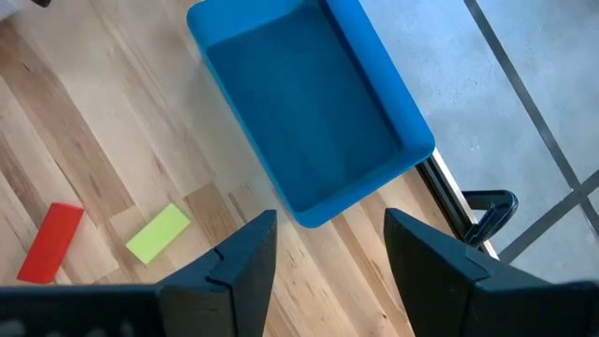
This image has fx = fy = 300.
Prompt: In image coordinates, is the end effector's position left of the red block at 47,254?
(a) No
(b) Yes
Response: (a) No

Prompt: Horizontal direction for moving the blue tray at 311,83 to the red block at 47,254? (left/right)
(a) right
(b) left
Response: (b) left

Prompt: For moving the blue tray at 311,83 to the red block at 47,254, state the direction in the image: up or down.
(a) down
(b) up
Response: (a) down

